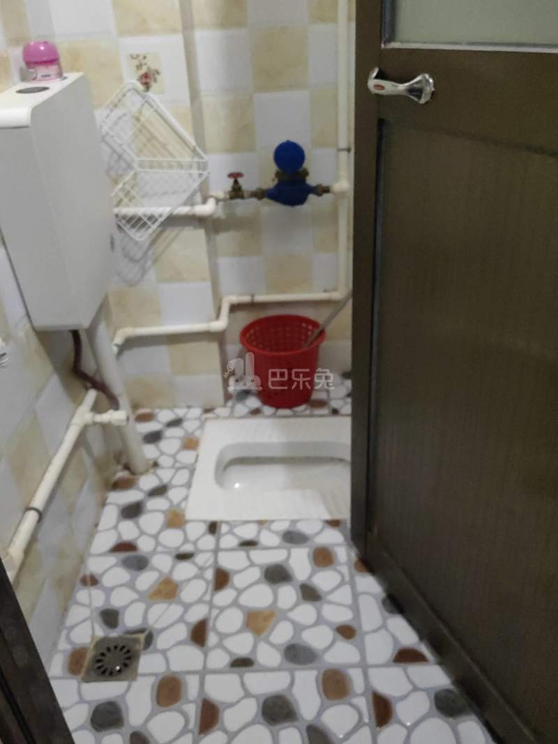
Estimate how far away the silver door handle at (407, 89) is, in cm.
74.6
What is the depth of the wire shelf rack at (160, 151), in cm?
140.0
